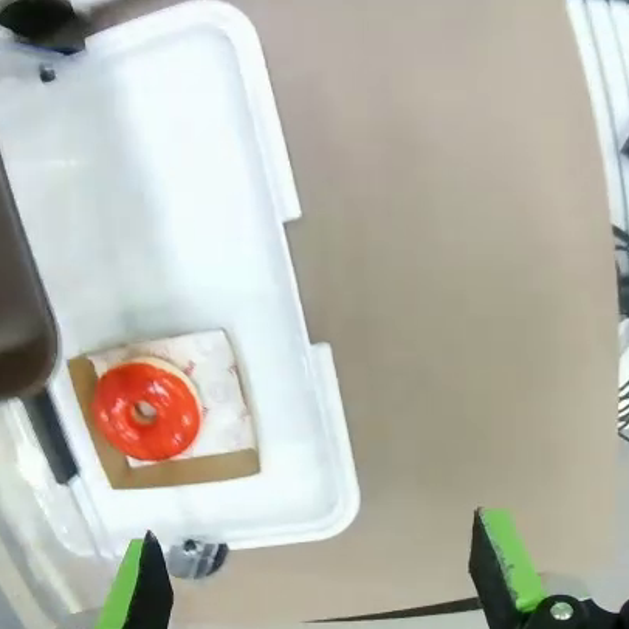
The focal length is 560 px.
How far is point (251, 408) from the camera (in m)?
0.470
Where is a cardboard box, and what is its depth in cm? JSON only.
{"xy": [234, 465], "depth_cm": 47.6}
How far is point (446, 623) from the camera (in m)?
1.502
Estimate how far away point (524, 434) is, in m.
0.460
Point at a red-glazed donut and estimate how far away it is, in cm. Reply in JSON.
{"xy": [146, 403], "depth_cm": 45.8}
